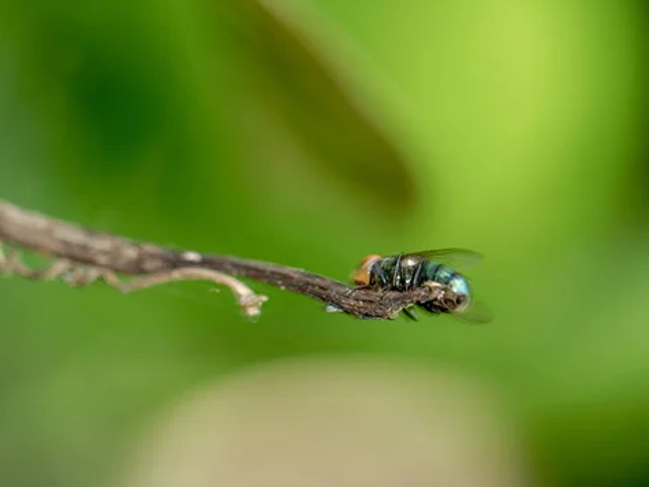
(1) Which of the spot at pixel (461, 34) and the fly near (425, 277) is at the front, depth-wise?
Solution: fly near (425, 277)
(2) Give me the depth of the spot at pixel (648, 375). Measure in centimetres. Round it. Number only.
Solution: 14
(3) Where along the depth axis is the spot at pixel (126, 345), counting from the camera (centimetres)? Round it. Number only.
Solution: 15
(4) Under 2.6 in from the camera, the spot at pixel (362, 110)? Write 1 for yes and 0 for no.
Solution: 0
